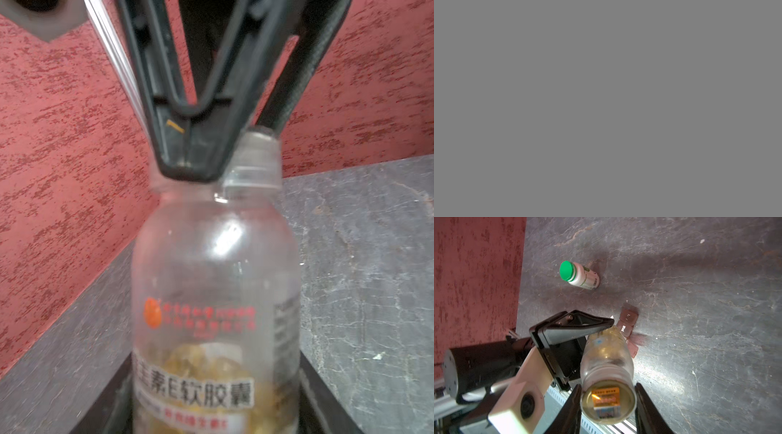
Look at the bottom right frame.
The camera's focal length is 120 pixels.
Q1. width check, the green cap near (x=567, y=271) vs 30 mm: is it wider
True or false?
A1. True

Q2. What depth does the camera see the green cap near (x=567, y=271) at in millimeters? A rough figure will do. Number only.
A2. 273

